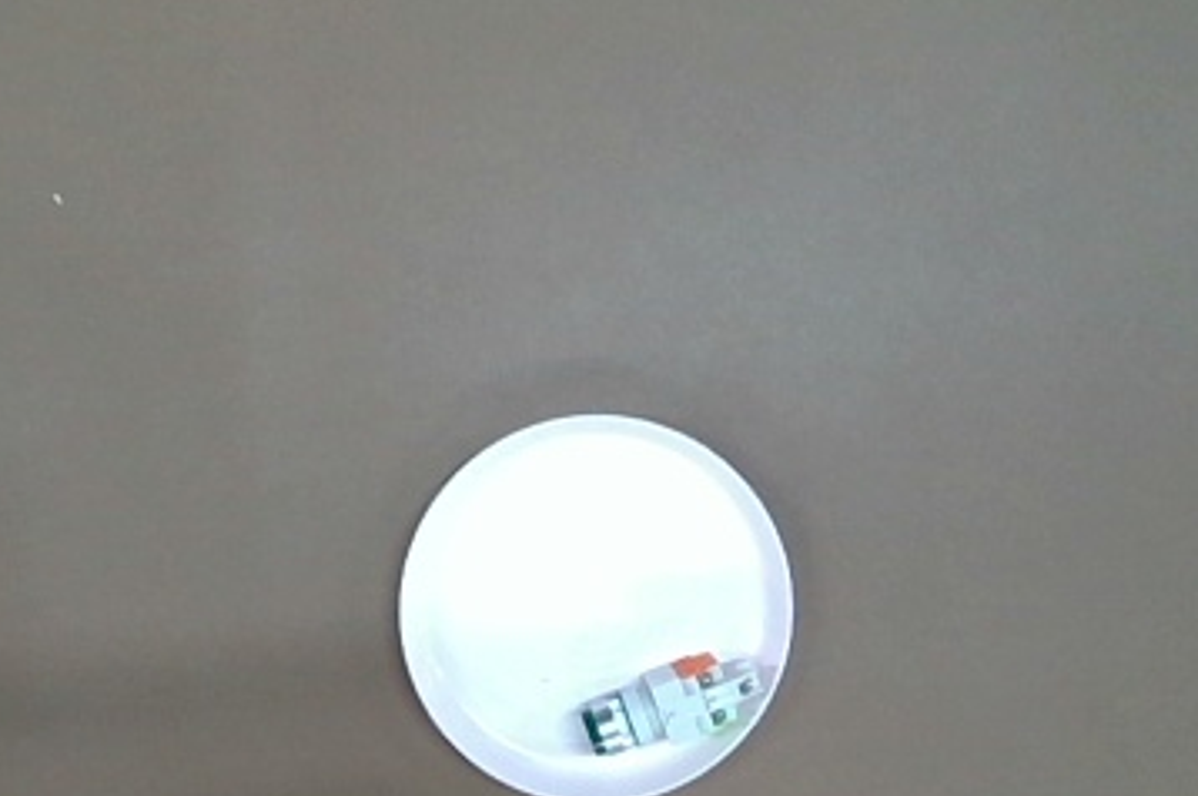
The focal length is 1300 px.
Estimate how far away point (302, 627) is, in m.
0.630
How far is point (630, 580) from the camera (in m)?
0.619
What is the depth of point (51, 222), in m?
0.613
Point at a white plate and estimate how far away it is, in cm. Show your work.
Position in the image: (597, 550)
Edge pixels: (458, 749), (735, 472)
Apparent span = sqrt((735 - 458)^2 + (749 - 472)^2) = 392 px
True span ≈ 18.6 cm
Depth = focal length * true span / apparent span = 1300 * 18.6 / 392 = 61.7 cm
